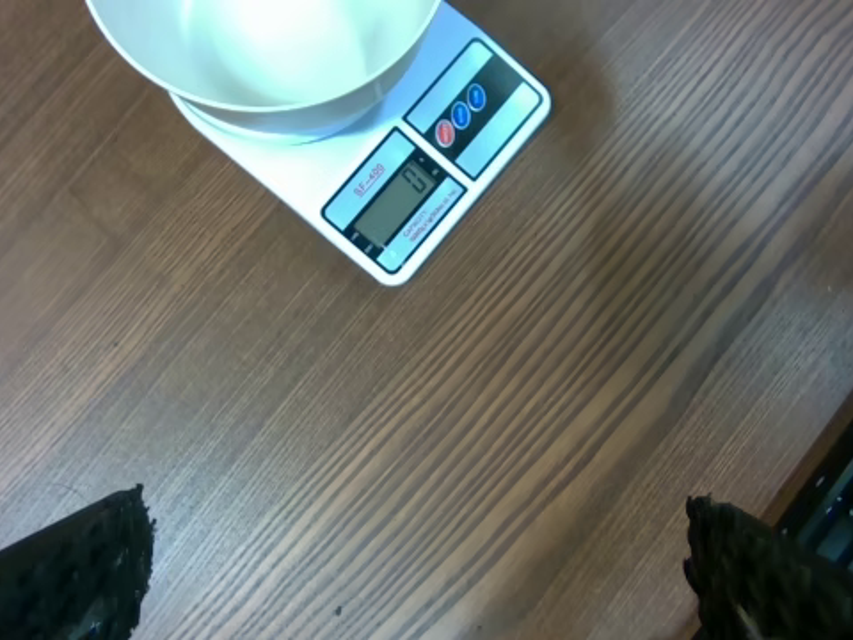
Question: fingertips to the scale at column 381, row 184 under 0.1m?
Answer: no

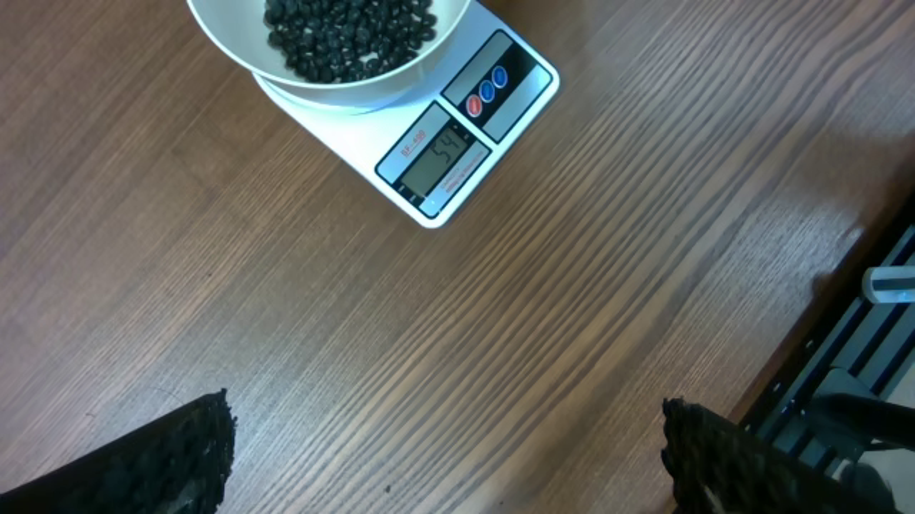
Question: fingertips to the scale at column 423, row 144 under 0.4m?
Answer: yes

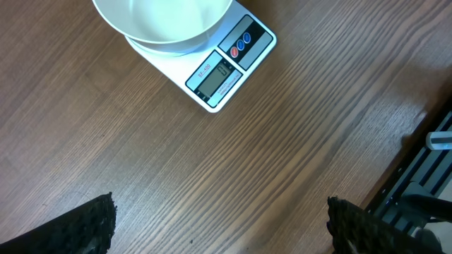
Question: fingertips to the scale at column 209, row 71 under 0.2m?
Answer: no

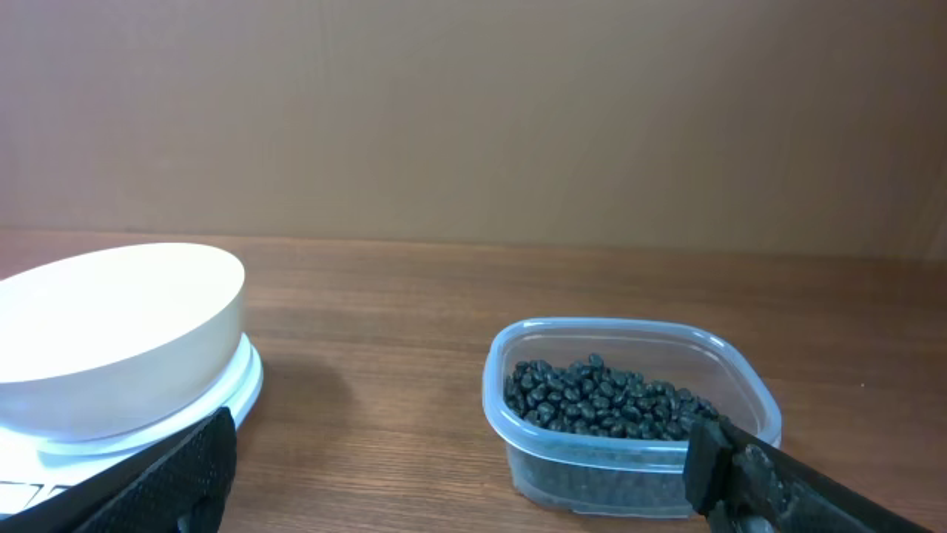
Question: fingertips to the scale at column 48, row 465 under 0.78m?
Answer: yes

